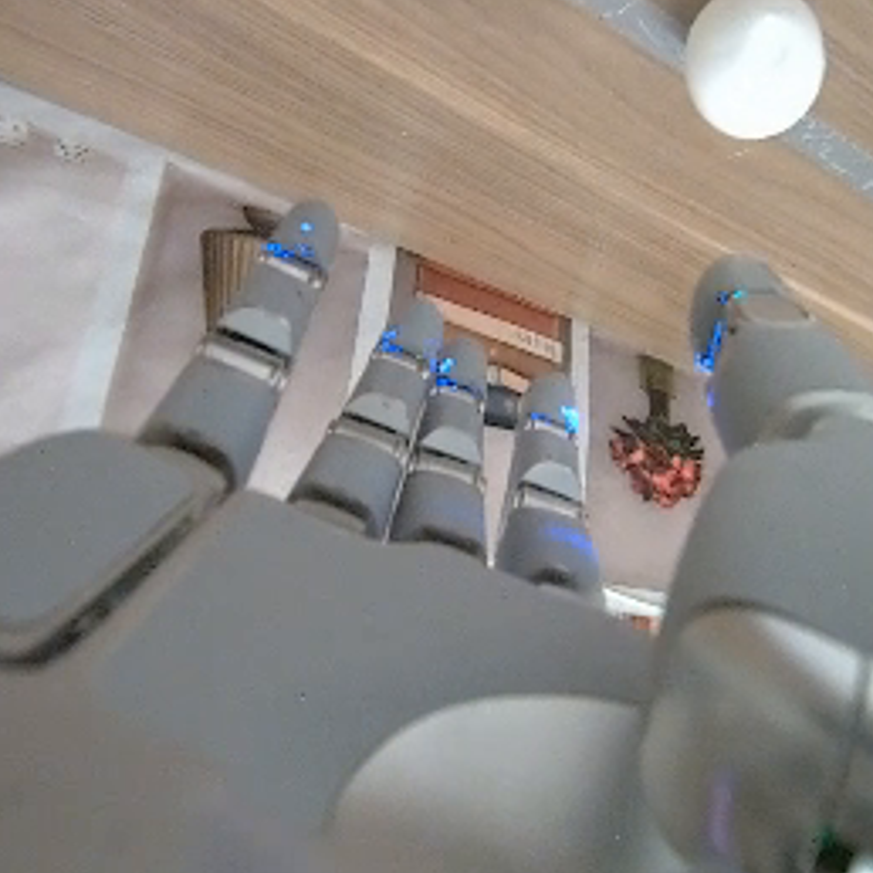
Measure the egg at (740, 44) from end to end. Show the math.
Actual span ≈ 4.8 cm
Endpoints: (702, 7), (808, 112)
Apparent span = √((808 - 702)² + (112 - 7)²) = 149 px
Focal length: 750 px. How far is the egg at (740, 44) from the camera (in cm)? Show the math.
Depth = focal length · actual span / apparent span = 750 · 4.8 / 149 = 24.2 cm
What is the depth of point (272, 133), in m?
0.40
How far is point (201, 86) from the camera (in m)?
0.37
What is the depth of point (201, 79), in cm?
36.7
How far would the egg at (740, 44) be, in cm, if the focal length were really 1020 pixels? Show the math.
Depth = focal length · actual span / apparent span = 1020 · 4.8 / 149 = 32.9 cm
